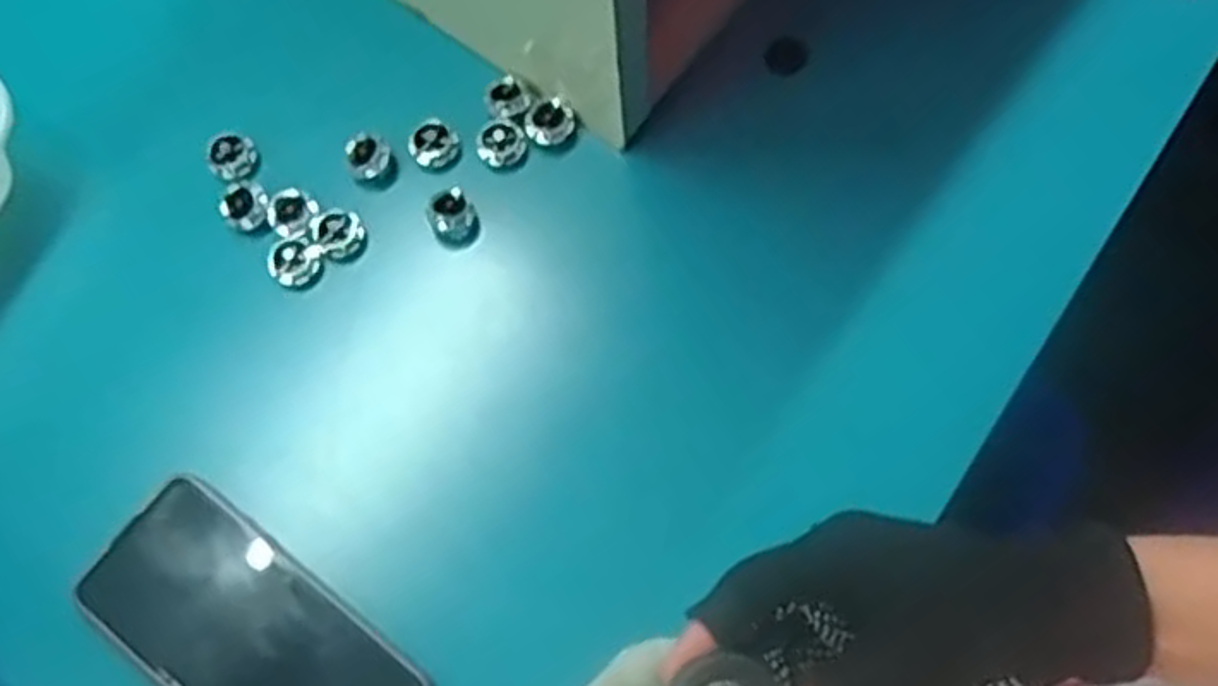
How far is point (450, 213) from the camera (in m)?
0.58
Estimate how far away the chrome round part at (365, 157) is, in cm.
59.4
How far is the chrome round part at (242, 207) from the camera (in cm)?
59.1
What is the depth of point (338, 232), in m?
0.58
